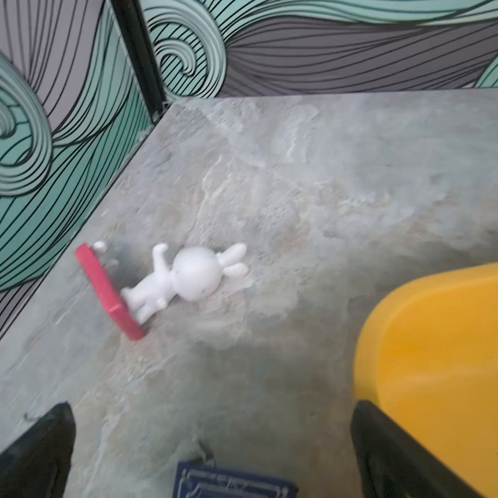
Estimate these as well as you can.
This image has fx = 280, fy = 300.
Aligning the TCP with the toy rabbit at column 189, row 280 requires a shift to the left.
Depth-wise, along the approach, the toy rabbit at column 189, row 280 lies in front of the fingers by 108 mm.
